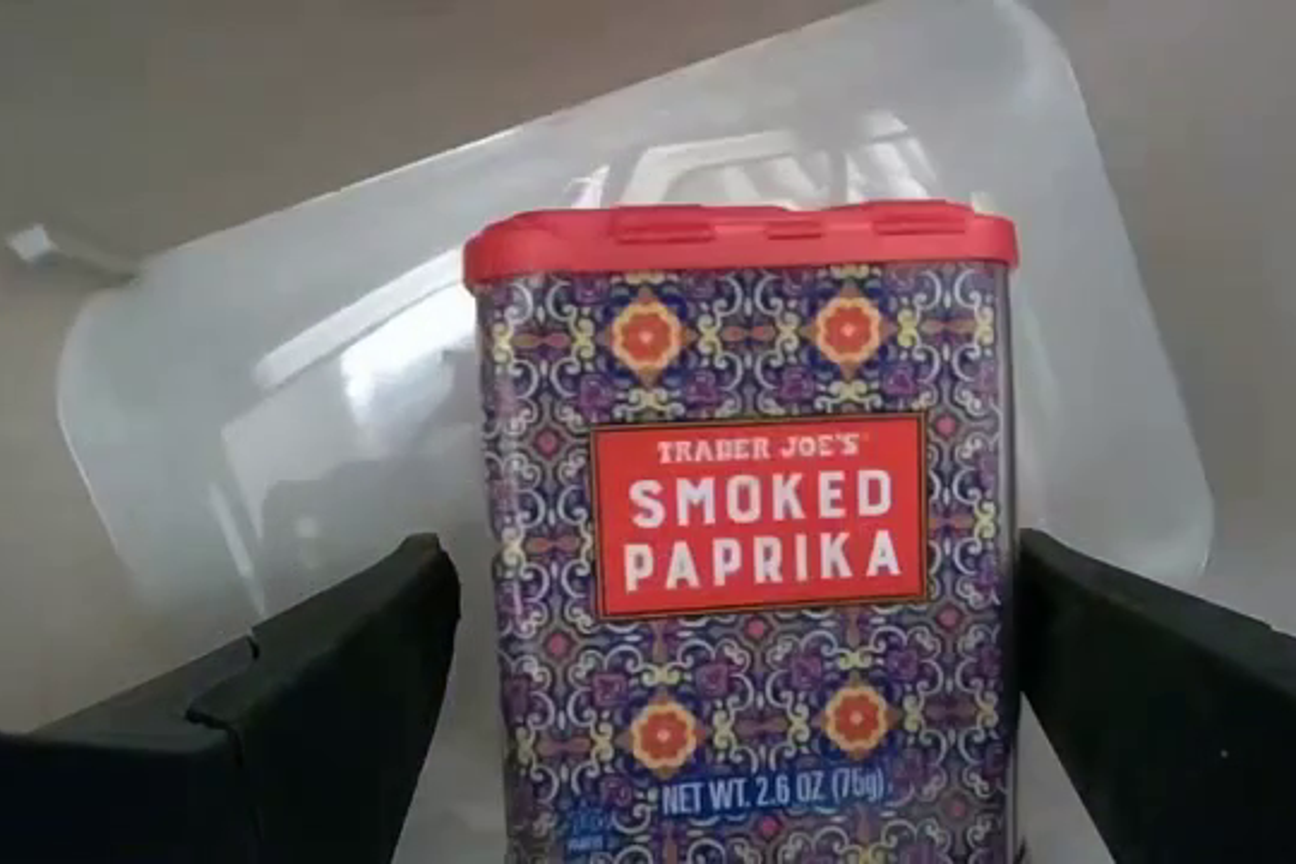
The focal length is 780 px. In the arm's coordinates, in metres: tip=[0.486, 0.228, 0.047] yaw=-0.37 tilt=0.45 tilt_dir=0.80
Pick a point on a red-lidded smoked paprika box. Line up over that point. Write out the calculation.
Red-lidded smoked paprika box: pixel (757, 514)
Spot straight below the gripper: (726, 574)
Gap right in the image ≈ -0.004 m
Gap up in the image ≈ 0.009 m
Image right, in the arm's axes = (cos(yaw), sin(yaw)) = (cos(-0.37), sin(-0.37)) = (0.932, -0.362)
Image up, in the arm's axes = (-sin(yaw), cos(yaw)) = (0.362, 0.932)
Move = gap right × image right + gap up × image up = -0.004 × (0.932, -0.362) + 0.009 × (0.362, 0.932) = (0.000, 0.010) m
Target = tip + move = (0.486, 0.228) + (0.000, 0.010) = (0.486, 0.238) m
Length of the move = √(0.000² + 0.010²) = 0.010 m
Lined up to begin with (within 0.02 m)? 0.010 < 0.02, so yes
